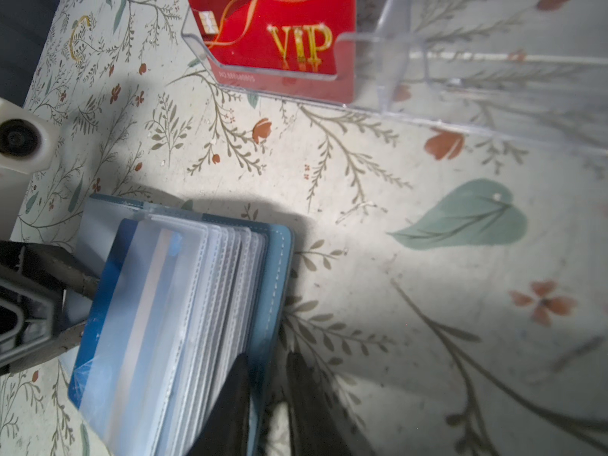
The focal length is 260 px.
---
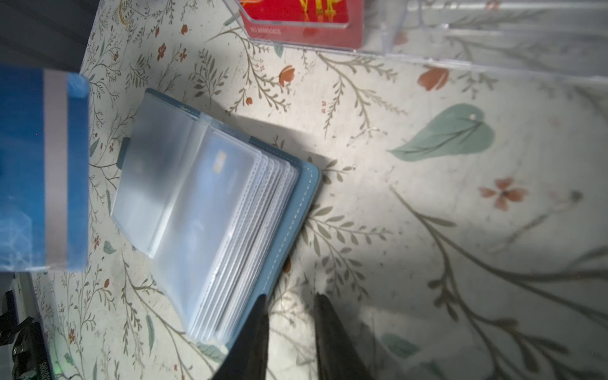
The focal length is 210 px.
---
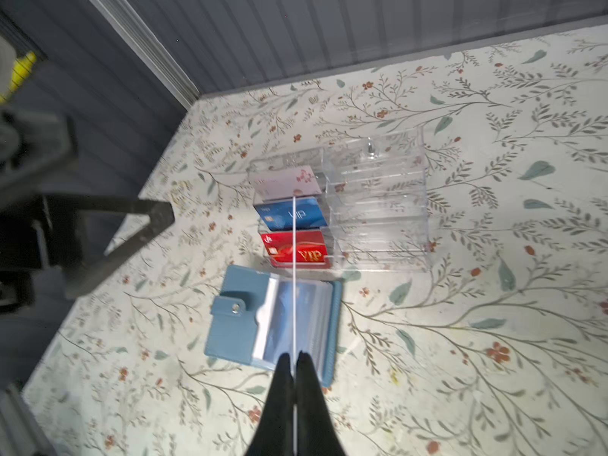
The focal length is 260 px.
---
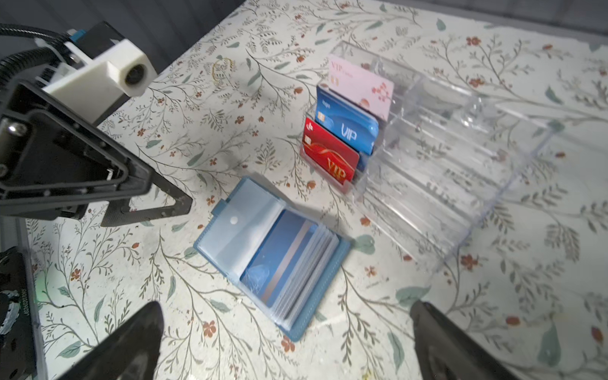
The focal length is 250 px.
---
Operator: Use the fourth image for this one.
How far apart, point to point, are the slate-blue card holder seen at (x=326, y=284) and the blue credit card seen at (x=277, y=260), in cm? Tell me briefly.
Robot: About 5.4 cm.
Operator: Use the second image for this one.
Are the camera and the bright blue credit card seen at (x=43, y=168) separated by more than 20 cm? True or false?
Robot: False
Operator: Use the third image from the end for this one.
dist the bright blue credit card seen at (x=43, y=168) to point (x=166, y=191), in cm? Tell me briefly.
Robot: The distance is about 5.4 cm.
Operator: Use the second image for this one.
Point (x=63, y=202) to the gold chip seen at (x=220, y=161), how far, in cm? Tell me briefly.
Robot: I get 6.8 cm.
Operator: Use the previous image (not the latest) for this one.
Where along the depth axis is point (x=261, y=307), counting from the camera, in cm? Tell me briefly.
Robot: About 31.9 cm from the camera.
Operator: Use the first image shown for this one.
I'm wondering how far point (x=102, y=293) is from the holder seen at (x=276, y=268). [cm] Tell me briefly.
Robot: Looks like 9.0 cm.
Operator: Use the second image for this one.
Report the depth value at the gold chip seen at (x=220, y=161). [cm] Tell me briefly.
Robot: I'd say 11.5 cm.
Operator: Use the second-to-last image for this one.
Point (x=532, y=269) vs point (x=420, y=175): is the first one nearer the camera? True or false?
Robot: True
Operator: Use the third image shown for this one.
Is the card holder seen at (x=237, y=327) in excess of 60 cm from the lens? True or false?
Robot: False
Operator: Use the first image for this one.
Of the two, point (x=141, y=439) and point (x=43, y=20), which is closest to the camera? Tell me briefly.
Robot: I'd say point (x=141, y=439).
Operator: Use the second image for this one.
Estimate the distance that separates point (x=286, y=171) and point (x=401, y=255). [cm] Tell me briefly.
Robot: Estimated: 5.9 cm.
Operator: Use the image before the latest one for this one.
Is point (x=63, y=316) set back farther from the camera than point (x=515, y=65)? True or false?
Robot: True
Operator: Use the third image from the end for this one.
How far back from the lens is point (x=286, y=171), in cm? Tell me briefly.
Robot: I'd estimate 10.0 cm.
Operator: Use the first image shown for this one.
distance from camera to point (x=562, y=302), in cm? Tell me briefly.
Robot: Somewhere near 7.5 cm.
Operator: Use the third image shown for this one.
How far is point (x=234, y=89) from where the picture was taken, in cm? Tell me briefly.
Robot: Approximately 67.8 cm.
